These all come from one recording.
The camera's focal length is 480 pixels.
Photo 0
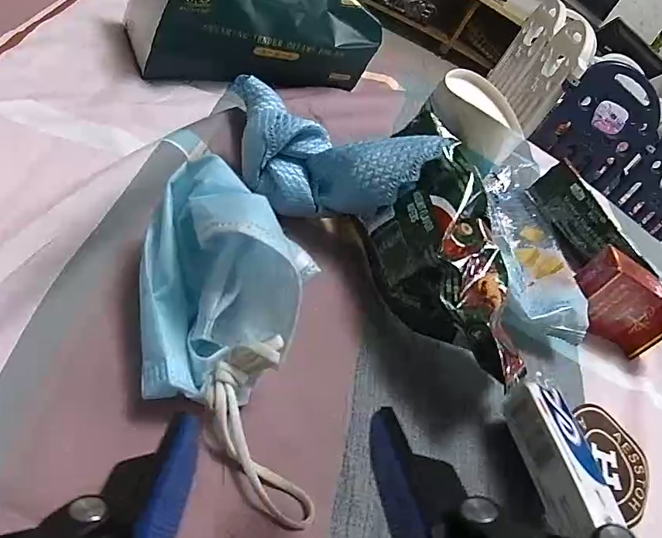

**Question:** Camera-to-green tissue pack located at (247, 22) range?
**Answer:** The camera is 24.9 cm from the green tissue pack located at (247, 22).

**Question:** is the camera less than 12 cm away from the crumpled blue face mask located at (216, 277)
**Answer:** nope

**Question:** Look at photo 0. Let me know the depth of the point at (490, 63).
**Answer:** Its depth is about 208.5 cm.

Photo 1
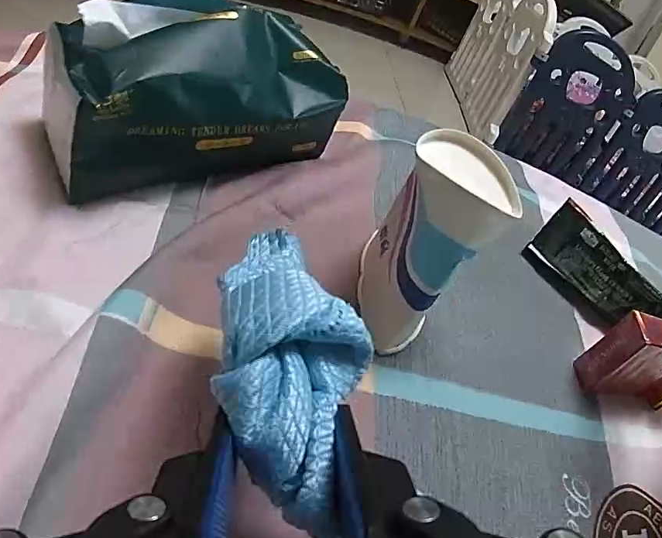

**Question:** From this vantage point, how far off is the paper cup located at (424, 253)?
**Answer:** About 18.9 cm.

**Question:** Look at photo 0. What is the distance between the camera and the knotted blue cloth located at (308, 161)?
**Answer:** 21.7 cm, roughly.

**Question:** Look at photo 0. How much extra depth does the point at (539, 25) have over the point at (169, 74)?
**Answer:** Close to 138.0 cm.

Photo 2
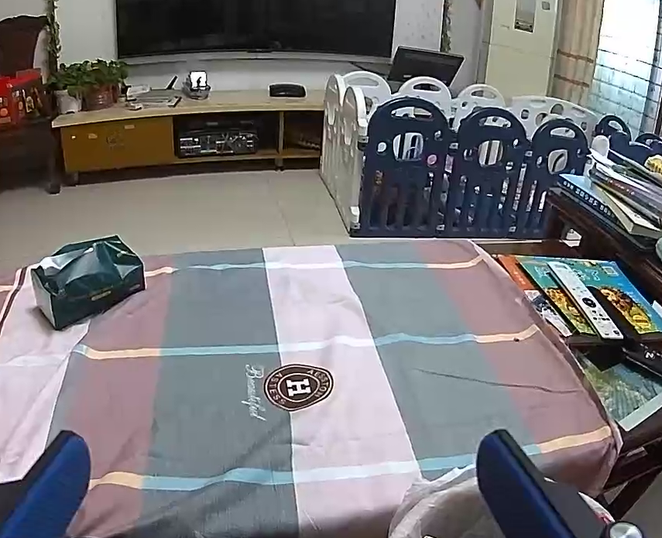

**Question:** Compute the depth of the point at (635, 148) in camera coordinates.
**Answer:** I'd estimate 198.3 cm.

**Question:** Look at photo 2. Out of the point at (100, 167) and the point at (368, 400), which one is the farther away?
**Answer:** I'd go with the point at (100, 167).

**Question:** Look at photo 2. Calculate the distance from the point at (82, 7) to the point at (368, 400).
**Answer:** Roughly 277.8 cm.

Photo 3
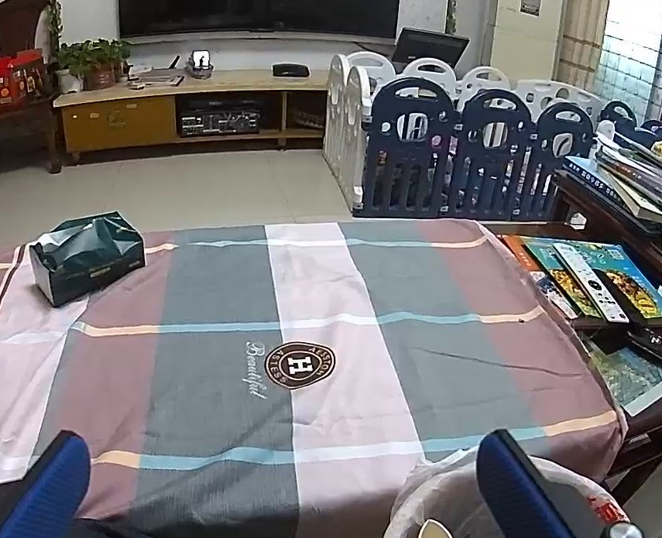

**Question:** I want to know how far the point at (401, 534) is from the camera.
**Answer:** Close to 36.3 cm.

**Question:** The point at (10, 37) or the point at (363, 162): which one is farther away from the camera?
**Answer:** The point at (10, 37) is the farther one.

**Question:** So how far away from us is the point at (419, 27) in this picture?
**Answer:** It's roughly 276.8 cm from the lens.

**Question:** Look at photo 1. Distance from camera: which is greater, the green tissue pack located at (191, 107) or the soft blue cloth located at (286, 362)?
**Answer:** The green tissue pack is deeper.

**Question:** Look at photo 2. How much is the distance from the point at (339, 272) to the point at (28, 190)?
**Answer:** That's roughly 232.1 cm.

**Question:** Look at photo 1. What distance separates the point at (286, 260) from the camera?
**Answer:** Close to 13.9 cm.

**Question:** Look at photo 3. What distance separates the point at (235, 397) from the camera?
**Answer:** I'd estimate 49.0 cm.

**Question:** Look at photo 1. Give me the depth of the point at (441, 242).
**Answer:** Estimated at 18.4 cm.

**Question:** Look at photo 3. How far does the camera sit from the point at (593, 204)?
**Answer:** Close to 92.9 cm.

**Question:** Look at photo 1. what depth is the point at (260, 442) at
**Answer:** 9.8 cm.

